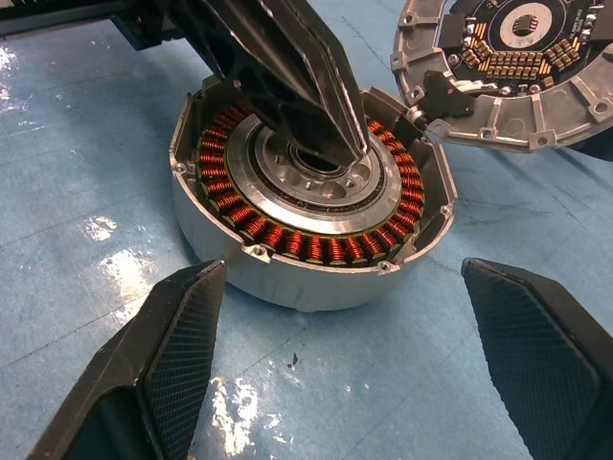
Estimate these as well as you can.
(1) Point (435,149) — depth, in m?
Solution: 0.139 metres
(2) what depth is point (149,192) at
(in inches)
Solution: 5.5 inches
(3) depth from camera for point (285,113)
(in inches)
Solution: 4.3 inches
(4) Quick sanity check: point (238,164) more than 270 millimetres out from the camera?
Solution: no
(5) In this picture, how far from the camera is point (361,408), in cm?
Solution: 11.3 centimetres
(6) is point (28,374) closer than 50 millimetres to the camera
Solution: no
